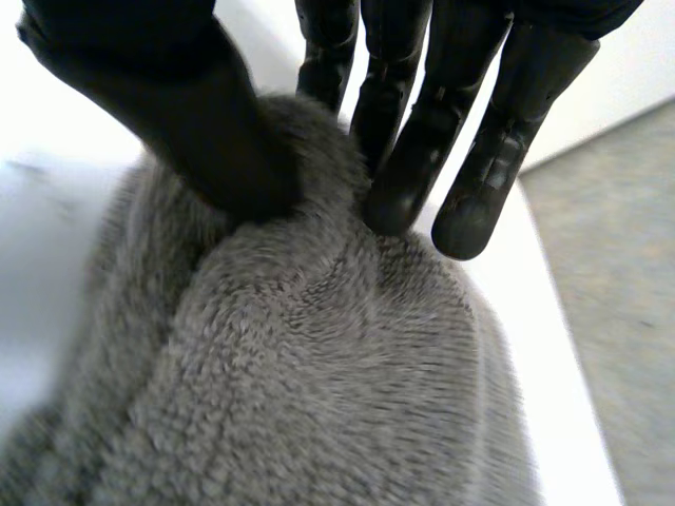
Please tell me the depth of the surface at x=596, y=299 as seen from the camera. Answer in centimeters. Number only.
59.9
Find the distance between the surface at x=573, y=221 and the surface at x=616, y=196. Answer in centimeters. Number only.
6.7
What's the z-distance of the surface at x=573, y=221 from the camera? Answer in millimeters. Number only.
645
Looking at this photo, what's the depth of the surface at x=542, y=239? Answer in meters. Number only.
0.675
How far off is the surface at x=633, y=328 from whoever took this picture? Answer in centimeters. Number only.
56.1
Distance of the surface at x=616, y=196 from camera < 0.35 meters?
nope
